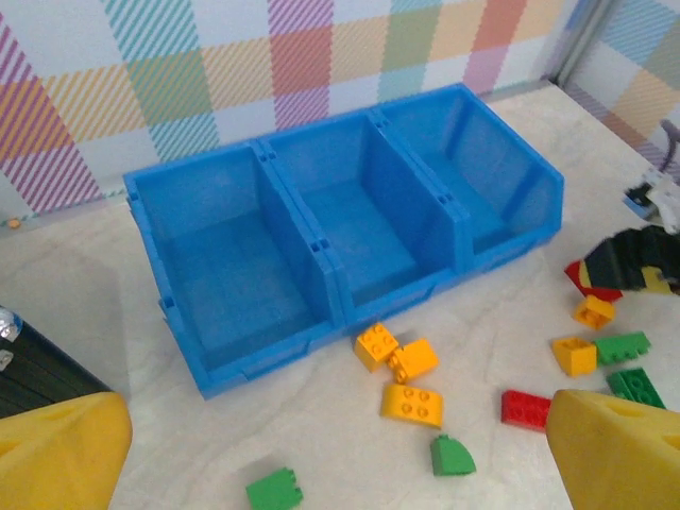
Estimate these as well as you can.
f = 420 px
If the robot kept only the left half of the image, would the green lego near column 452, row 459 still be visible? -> No.
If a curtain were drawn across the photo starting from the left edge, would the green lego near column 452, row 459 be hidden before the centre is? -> No.
